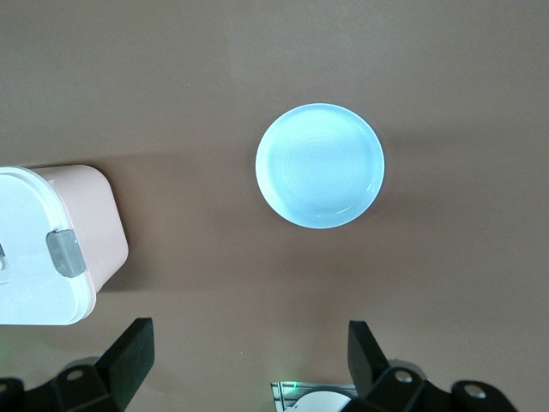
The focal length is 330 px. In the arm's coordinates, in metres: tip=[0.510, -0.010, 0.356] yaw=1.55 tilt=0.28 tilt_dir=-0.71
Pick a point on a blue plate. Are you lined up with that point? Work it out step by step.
Blue plate: at (319, 159)
Going straight down, the gripper lands at: (310, 170)
Offset right in the picture ≈ 0.013 m
Offset up in the picture ≈ 0.017 m
Picture right, in the arm's axes = (cos(yaw), sin(yaw)) = (cos(1.55), sin(1.55)) = (0.021, 1.000)
Picture up, in the arm's axes = (-sin(yaw), cos(yaw)) = (-1.000, 0.021)
Move = offset right · picture right + offset up · picture up = 0.013 · (0.021, 1.000) + 0.017 · (-1.000, 0.021) = (-0.017, 0.013) m
Target = tip + move = (0.510, -0.010) + (-0.017, 0.013) = (0.493, 0.003) m
Length of the move = √((-0.017)² + 0.013²) = 0.021 m
Lined up (within 0.02 m)? 0.021 ≥ 0.02, so no
